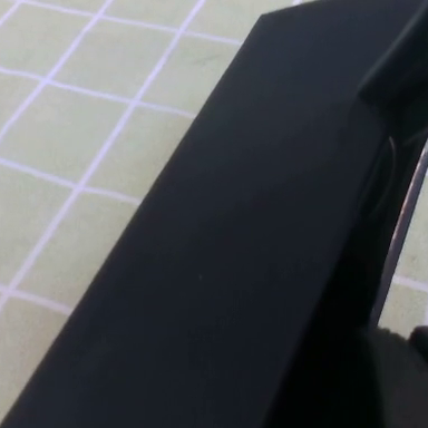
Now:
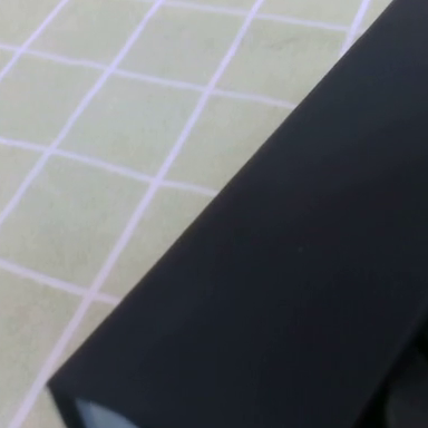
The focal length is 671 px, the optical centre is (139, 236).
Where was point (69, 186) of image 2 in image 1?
out of view
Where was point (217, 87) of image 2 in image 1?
[143, 100]
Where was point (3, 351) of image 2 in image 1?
out of view
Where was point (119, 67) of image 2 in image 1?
[54, 78]
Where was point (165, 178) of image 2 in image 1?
[87, 185]
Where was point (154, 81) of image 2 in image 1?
[85, 93]
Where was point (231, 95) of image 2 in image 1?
[154, 107]
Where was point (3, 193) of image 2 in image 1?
out of view
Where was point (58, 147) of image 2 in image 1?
out of view
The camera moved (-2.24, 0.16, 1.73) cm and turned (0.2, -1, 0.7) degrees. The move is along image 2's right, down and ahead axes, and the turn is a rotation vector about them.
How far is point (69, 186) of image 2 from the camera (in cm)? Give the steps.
In image 1: out of view, so can't triangulate
Depth ≈ 21.5 cm
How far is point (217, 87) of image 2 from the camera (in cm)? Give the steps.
In image 1: (143, 100)
Lens distortion: small
Corrected for the turn = (143, 100) rotated by (-0.2, 1, -0.7) degrees = (153, 102)
Disparity in x = 153 - 217 = -64 px
Pixels from centre = 153 - 139 = 14 px
Depth = (focal length * move right - pixels from centre * move ahead) / disparity = (671 * (-2.24) - 14 * 1.73) / (-64) = (-1503.04 - 24.22) / (-64) = -1527.26 / (-64) = 23.9 cm
